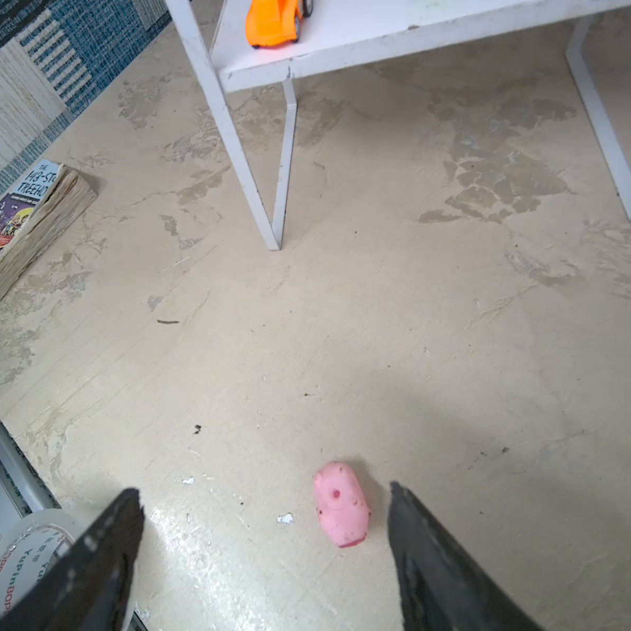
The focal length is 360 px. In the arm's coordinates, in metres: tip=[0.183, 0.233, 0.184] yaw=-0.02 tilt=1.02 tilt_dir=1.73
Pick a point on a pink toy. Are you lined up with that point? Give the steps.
Pink toy: at (342, 509)
Where the gripper would land if lowered straight down: (328, 523)
Gap right in the image ~ 0.009 m
Gap up in the image ~ 0.006 m
Image right, in the arm's axes = (cos(yaw), sin(yaw)) = (cos(-0.02), sin(-0.02)) = (1.000, -0.020)
Image up, in the arm's axes = (-sin(yaw), cos(yaw)) = (0.020, 1.000)
Move = gap right * image right + gap up * image up = 0.009 * (1.000, -0.020) + 0.006 * (0.020, 1.000) = (0.009, 0.006) m
Target = tip + move = (0.183, 0.233) + (0.009, 0.006) = (0.192, 0.239) m
Distance to move = sqrt(0.009**2 + 0.006**2) = 0.011 m
Lined up (within 0.02 m)? 0.011 < 0.02, so yes
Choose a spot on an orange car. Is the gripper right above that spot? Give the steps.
Orange car: at (262, 24)
Where the gripper would land if lowered straight down: (328, 523)
Gap right in the image ~ 0.004 m
Gap up in the image ~ 0.219 m
Image right, in the arm's axes = (cos(yaw), sin(yaw)) = (cos(-0.02), sin(-0.02)) = (1.000, -0.020)
Image up, in the arm's axes = (-sin(yaw), cos(yaw)) = (0.020, 1.000)
Move = gap right * image right + gap up * image up = 0.004 * (1.000, -0.020) + 0.219 * (0.020, 1.000) = (0.008, 0.219) m
Target = tip + move = (0.183, 0.233) + (0.008, 0.219) = (0.191, 0.452) m
Distance to move = sqrt(0.008**2 + 0.219**2) = 0.219 m
Lined up (within 0.02 m)? 0.219 >= 0.02, so no
